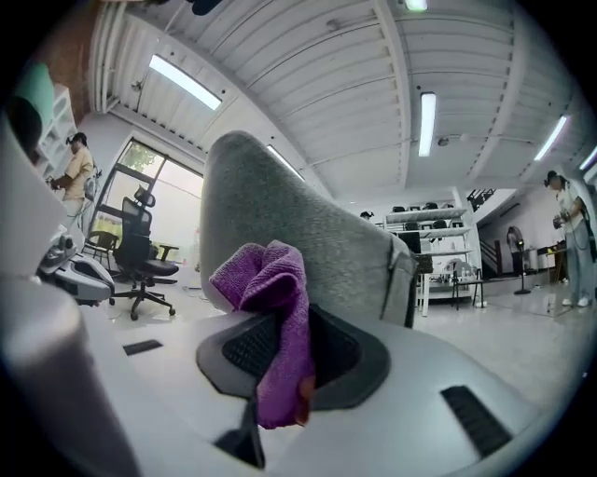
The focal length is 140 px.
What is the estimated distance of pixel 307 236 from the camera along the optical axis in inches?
5.64

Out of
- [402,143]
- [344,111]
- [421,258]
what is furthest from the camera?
[402,143]

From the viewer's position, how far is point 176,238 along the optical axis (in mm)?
2711

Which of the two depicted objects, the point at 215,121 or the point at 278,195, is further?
the point at 215,121

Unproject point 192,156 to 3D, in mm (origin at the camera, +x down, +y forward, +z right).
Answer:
(-1843, 2555, -2449)

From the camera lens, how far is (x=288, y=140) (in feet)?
7.502

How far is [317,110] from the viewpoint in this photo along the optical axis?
1.818m

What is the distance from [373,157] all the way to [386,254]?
3.397 m

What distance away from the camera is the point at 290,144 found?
7.732ft

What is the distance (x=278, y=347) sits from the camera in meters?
0.092

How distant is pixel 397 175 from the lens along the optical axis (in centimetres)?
300.3

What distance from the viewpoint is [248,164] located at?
0.159 metres

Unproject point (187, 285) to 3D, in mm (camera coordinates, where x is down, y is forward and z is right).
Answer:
(959, 2208, -2135)

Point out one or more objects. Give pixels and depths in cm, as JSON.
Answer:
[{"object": "cloth", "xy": [293, 335], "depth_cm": 9.2}]

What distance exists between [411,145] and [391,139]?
50.0cm

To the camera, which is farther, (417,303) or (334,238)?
(417,303)

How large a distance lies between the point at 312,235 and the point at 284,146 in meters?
3.116

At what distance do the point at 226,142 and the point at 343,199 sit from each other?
4357mm
